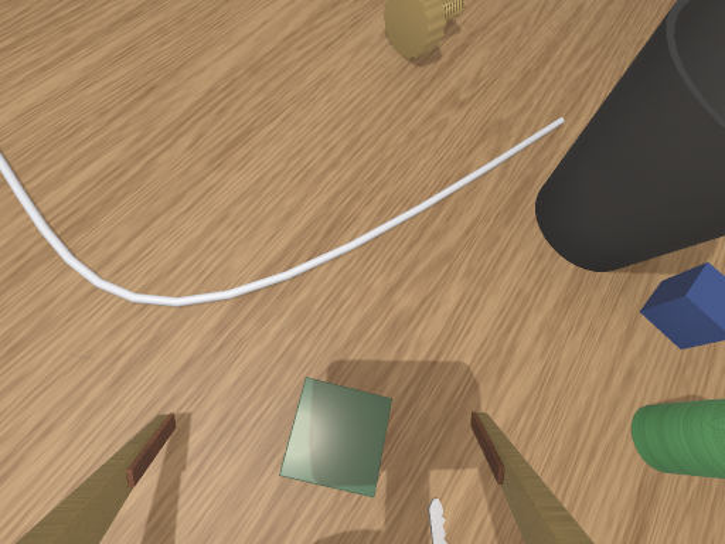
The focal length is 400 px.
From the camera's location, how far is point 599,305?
0.210 m

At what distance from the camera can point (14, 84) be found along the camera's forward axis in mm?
201

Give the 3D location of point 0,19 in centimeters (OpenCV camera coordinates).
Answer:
(-19.3, -13.5, 21.4)

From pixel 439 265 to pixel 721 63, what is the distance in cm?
14.8

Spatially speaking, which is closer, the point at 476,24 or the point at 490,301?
the point at 490,301

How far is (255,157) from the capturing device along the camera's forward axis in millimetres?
208

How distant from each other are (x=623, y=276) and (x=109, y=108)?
286 mm

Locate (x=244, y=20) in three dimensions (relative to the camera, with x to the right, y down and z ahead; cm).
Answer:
(-7.2, -15.2, 24.3)

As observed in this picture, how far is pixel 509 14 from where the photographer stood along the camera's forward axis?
0.288 m

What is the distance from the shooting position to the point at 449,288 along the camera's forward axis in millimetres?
199

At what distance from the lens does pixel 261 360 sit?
0.562 feet

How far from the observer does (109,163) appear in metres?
0.193

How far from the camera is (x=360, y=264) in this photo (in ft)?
0.643

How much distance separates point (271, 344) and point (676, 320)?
0.198 m

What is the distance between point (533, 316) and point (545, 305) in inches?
0.41

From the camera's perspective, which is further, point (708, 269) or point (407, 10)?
point (407, 10)

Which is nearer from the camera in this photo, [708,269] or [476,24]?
[708,269]

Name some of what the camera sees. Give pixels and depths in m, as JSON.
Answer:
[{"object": "block", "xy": [337, 438], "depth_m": 0.135}, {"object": "cylinder", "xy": [683, 437], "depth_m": 0.162}, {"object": "bolt", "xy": [418, 23], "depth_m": 0.230}, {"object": "cup", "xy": [647, 153], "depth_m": 0.146}]
